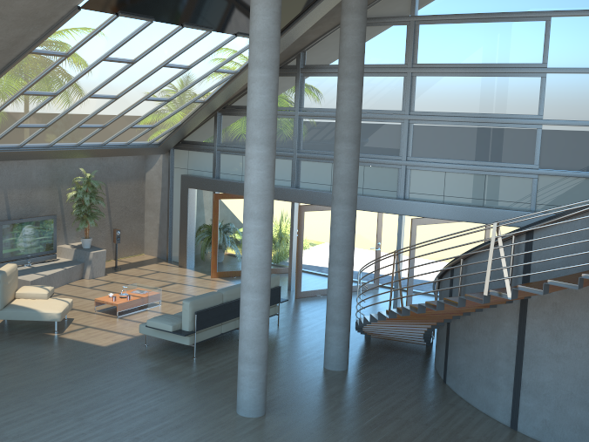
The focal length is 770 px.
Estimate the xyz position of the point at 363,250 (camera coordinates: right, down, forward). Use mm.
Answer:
(1520, 652, 17187)

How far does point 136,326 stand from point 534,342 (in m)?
7.00

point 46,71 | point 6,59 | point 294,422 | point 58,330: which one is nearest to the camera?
point 294,422

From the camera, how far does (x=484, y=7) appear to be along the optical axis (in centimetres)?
1418

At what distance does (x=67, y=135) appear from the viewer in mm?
15496

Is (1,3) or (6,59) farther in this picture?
(6,59)

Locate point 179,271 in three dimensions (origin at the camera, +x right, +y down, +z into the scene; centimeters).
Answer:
(-277, 121, 1841)

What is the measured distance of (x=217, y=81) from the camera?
1593 centimetres

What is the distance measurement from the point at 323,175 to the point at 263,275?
6.89 m

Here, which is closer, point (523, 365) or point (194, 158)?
point (523, 365)

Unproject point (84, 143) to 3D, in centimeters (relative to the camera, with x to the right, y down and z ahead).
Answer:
(-452, -167, 1640)

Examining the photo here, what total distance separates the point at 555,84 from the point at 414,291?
4535mm

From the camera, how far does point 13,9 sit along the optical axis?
33.1 feet

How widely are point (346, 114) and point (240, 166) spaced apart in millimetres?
6661

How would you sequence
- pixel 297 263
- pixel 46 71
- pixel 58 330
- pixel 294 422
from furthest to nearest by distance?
pixel 297 263
pixel 58 330
pixel 46 71
pixel 294 422

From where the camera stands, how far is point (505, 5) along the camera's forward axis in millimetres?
14011

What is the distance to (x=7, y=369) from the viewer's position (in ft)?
36.5

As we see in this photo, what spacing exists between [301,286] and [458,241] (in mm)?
3332

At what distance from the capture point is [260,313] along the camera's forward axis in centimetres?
969

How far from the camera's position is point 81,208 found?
56.7ft

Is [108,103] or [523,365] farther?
[108,103]

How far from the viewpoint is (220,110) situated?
17.9 meters

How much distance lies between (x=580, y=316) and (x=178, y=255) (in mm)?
12040
